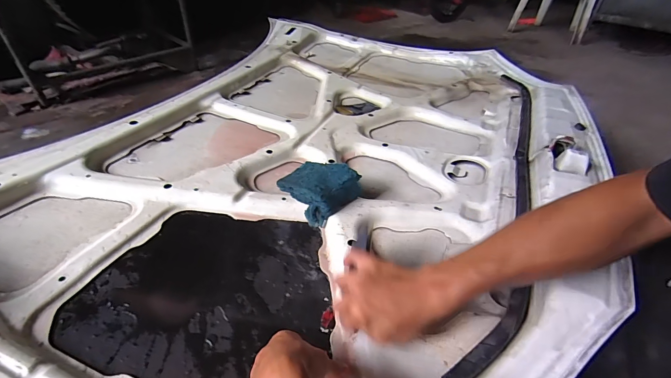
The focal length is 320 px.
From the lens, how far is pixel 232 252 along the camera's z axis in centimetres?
49.4

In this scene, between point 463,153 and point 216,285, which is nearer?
point 216,285

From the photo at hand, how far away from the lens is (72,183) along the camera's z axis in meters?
0.574

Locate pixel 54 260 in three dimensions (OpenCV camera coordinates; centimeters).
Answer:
(-41.2, 10.5, 45.1)

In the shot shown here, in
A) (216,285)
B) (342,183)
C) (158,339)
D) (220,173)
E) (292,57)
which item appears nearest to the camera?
(158,339)

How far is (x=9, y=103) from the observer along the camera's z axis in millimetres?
1320

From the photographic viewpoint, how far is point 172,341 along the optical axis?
0.374 m

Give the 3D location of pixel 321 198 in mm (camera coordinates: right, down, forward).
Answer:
(-24, 15, 515)

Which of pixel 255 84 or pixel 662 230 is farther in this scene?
pixel 255 84

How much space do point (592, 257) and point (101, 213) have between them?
687 mm

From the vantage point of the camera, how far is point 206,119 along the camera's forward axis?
857mm

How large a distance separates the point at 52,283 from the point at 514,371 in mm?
566

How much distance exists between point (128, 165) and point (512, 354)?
0.741 m

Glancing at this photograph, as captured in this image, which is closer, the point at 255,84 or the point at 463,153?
the point at 463,153

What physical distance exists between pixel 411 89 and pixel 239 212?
2.489 ft

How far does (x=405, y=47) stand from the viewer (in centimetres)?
131.9

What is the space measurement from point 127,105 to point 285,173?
1.077 metres

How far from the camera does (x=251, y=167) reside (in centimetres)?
66.8

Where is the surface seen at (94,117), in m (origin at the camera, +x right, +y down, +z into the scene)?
(-0.967, -0.285, 1.241)

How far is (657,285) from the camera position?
1.170 ft

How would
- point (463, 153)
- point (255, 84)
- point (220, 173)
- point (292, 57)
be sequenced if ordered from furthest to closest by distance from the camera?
point (292, 57) > point (255, 84) > point (463, 153) > point (220, 173)

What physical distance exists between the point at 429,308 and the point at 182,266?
13.75 inches

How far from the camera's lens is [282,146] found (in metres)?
0.726
